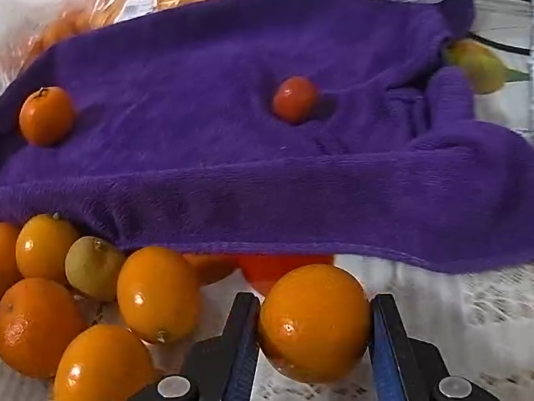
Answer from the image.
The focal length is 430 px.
For the shortest reach from an image edge to the purple towel at (x=176, y=154), should the arm enter from the left or right edge?
left
Moving sideways at a steady speed, the purple towel at (x=176, y=154) would exit the picture quickest by heading which way, left or right?
left
